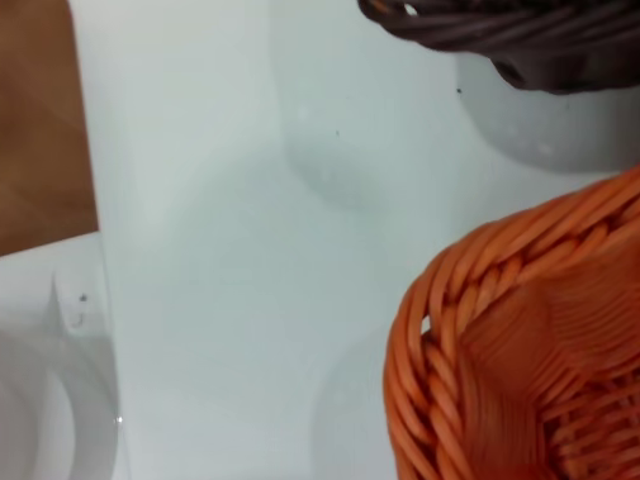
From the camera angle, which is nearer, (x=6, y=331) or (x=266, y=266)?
(x=266, y=266)

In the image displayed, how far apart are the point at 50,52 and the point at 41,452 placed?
0.576m

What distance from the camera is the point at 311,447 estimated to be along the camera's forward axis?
244mm

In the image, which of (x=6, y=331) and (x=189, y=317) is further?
(x=6, y=331)

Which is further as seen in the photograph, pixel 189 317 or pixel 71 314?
pixel 71 314

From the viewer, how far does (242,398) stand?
252 mm

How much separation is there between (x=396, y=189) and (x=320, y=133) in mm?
34

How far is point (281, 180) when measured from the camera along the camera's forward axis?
0.264m

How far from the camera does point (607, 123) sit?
0.247m

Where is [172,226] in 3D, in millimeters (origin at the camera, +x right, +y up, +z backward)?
(-51, 5, -269)

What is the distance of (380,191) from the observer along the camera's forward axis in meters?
0.257

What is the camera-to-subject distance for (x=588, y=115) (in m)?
0.249

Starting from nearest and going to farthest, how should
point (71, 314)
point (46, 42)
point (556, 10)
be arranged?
point (556, 10) < point (71, 314) < point (46, 42)

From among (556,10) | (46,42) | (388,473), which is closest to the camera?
(556,10)

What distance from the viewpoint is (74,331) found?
697 mm

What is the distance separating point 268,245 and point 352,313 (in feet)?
0.123

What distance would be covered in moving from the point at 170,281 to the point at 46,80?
84.3 centimetres

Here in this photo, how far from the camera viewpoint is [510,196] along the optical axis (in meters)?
0.248

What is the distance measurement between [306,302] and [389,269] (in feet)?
0.098

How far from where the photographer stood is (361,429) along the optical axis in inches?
9.55

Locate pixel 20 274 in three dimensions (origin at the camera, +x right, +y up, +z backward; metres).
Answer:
(-0.276, -0.032, -0.719)

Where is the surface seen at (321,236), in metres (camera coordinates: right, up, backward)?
(0.000, 0.001, -0.258)

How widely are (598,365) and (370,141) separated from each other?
103 mm
